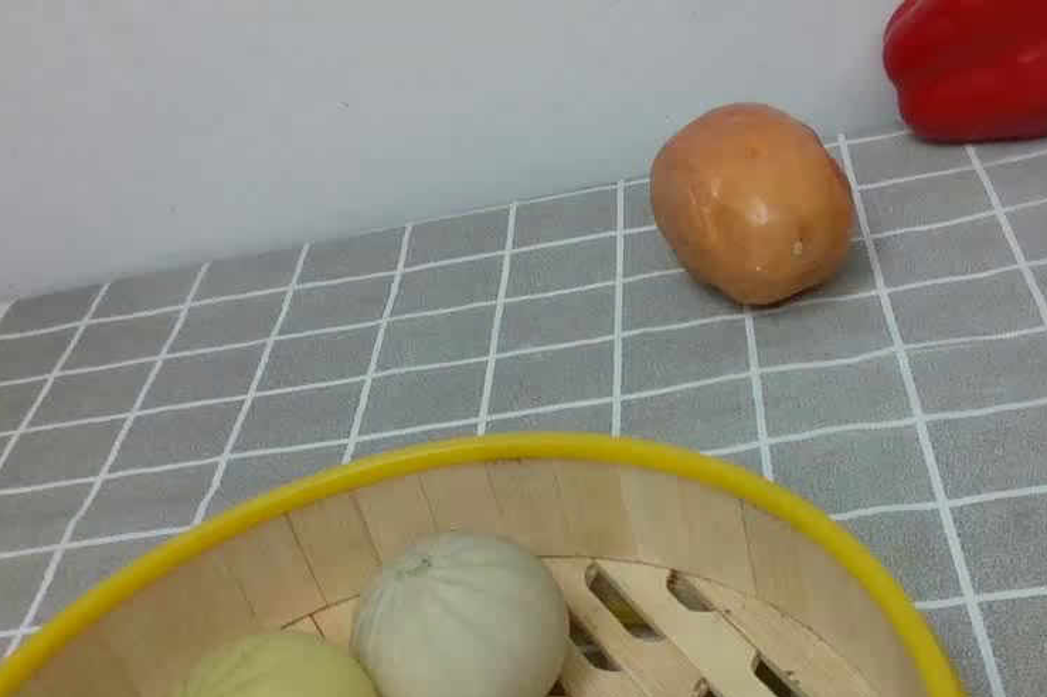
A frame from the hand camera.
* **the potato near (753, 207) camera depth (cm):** 42
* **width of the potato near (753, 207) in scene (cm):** 6
